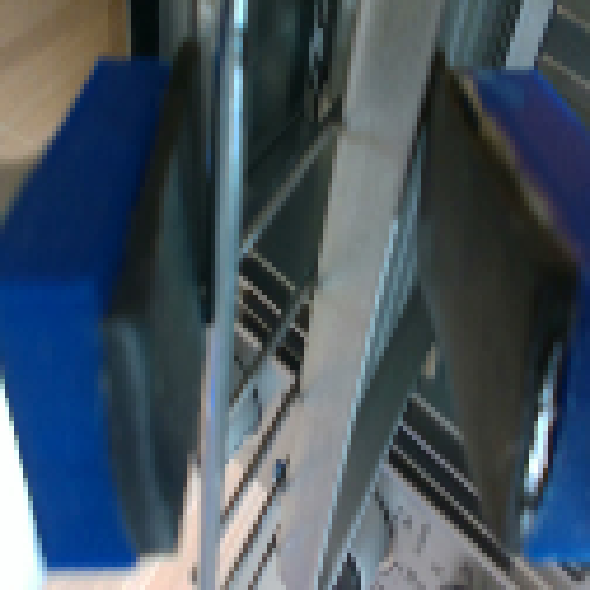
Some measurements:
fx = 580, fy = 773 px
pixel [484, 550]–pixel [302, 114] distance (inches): 7
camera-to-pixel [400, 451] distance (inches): 9
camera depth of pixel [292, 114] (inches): 11
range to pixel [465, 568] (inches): 9
